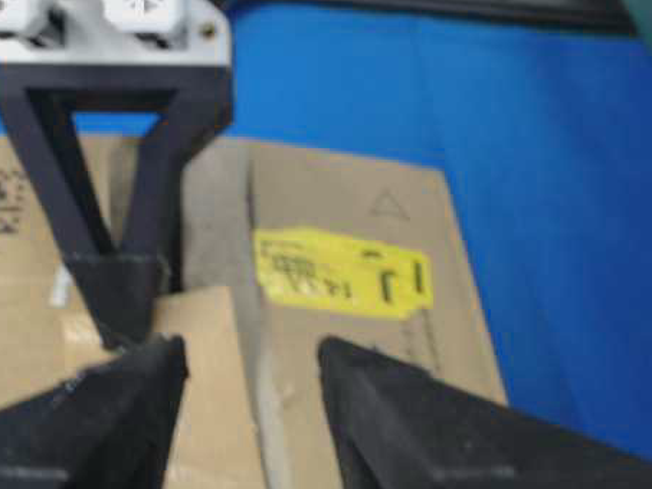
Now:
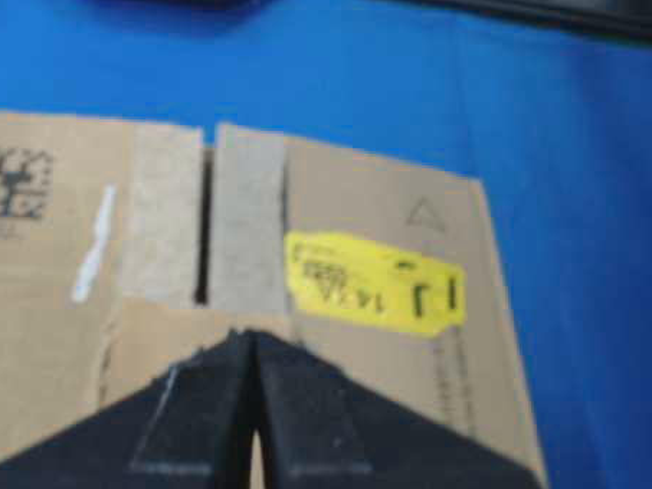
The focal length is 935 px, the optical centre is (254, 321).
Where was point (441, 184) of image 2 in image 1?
[402, 176]
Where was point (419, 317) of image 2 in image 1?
[387, 301]
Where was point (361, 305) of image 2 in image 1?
[331, 294]
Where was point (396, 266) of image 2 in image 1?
[362, 256]
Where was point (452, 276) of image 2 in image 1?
[418, 262]
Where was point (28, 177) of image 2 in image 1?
[2, 195]
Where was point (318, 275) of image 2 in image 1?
[287, 268]
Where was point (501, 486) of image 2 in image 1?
on the gripper
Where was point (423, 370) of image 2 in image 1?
[393, 351]
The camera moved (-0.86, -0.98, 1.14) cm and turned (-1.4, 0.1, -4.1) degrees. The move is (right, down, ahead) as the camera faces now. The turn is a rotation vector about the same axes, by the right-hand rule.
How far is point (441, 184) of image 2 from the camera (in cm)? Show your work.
Same point in image 1: (402, 176)
Lens distortion: small
With the camera's turn undone = (402, 176) rotated by (1.4, -0.1, 4.1) degrees = (412, 164)
Disparity in x = 412 - 441 = -29 px
Pixels from centre = 412 - 254 = 158 px
Depth = (focal length · move right - pixels from centre · move ahead) / disparity = (935 · (-0.86) - 158 · 1.14) / (-29) = (-804.1 - 180.12) / (-29) = -984.22 / (-29) = 33.9 cm
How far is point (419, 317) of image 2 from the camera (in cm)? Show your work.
Same point in image 1: (387, 301)
Lens distortion: small
With the camera's turn undone = (387, 301) rotated by (1.4, -0.1, 4.1) degrees = (387, 288)
Disparity in x = 387 - 419 = -32 px
Pixels from centre = 387 - 254 = 133 px
Depth = (focal length · move right - pixels from centre · move ahead) / disparity = (935 · (-0.86) - 133 · 1.14) / (-32) = (-804.1 - 151.62) / (-32) = -955.72 / (-32) = 29.9 cm
